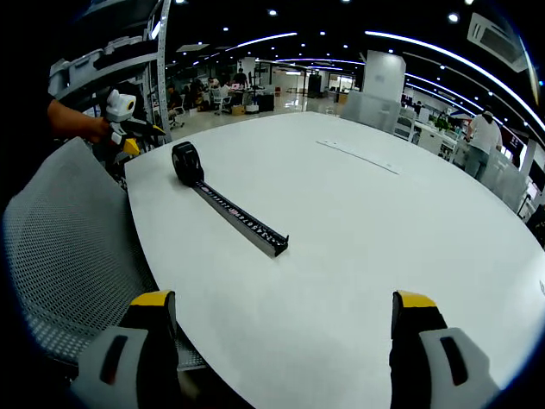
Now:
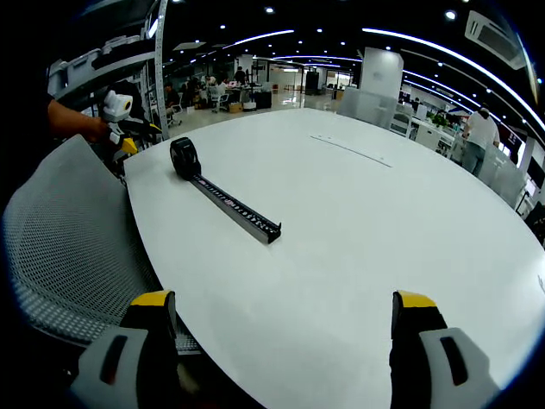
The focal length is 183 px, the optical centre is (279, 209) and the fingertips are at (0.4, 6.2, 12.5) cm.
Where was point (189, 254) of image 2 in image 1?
[192, 265]
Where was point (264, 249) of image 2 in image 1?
[270, 262]
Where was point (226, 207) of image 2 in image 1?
[230, 217]
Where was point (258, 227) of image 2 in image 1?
[264, 239]
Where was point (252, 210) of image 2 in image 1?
[257, 221]
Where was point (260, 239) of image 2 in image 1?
[266, 251]
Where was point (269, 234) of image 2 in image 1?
[276, 247]
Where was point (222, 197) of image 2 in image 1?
[226, 205]
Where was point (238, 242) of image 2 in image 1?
[243, 254]
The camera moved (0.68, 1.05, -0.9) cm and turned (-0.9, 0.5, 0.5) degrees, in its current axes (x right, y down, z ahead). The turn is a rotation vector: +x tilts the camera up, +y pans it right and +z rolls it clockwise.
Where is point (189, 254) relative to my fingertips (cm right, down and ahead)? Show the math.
Match in image 1: (192, 265)
Lens distortion: too large to triangulate
Depth by eye ≈ 22.2 cm
Right of the camera ≈ -12.2 cm
Down from the camera ≈ 6.0 cm
From the fingertips = (right, down, depth) − fingertips = (-12.2, 6.0, 22.2) − (0.4, 6.2, 12.5) = (-12.6, -0.2, 9.7) cm
Is that point where the fingertips would close? no
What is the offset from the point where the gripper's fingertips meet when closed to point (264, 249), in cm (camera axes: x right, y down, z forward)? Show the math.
Match in image 1: (270, 262)
Lens distortion: small
Corrected for the turn = (270, 262) rotated by (0.9, -0.5, -0.5) degrees = (269, 259)
Parallax in y = 259 − 249 = 10 px
Pixels from centre = 259 − 209 = 50 px
Depth = (focal length × move down − pixels from centre × move ahead) ÷ parallax = (183 × 1.05 − 50 × (-0.9)) ÷ 10 = (192.15 − (-45)) ÷ 10 = 237.15 ÷ 10 = 23.7 cm
Right of the camera = (x − centre x) × depth ÷ focal length = (264 − 279) × 23.7 ÷ 183 = -1.9 cm
Down from the camera = (y − centre y) × depth ÷ focal length = (249 − 209) × 23.7 ÷ 183 = 5.2 cm
From the fingertips = (right, down, depth) − fingertips = (-1.9, 5.2, 23.7) − (0.4, 6.2, 12.5) = (-2.3, -1.0, 11.2) cm
Is that point where the fingertips would close? no
